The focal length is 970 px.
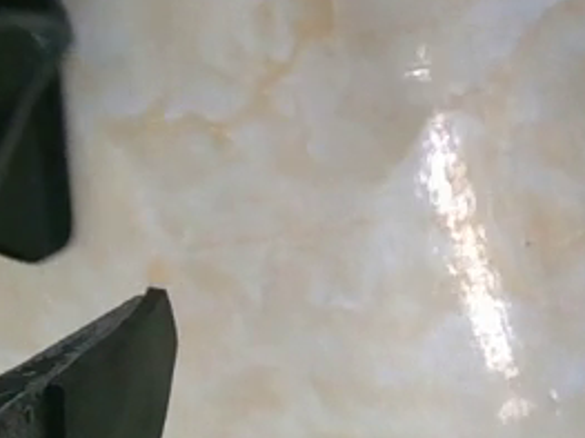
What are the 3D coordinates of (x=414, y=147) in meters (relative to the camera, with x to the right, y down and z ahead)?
(0.032, -0.019, 0.248)

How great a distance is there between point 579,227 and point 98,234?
0.17m

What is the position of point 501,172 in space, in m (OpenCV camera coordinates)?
(0.053, -0.012, 0.235)

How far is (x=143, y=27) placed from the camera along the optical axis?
0.946 feet

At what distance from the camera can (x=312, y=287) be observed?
0.28 metres

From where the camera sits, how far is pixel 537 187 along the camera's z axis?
231 millimetres

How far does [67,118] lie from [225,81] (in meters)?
0.07

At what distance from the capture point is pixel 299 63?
0.26m

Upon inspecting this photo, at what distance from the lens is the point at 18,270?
0.36 meters

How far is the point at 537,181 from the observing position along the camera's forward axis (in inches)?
9.07

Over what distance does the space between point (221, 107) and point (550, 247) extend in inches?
4.10

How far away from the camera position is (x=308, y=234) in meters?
0.28

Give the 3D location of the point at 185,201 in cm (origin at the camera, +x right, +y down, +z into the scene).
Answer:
(-3.1, -0.6, 30.3)

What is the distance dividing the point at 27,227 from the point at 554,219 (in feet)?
0.60

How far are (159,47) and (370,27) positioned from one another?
2.88 inches

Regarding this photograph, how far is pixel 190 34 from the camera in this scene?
0.917 ft

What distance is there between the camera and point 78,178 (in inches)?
12.91

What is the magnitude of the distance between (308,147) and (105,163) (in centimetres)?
8.0
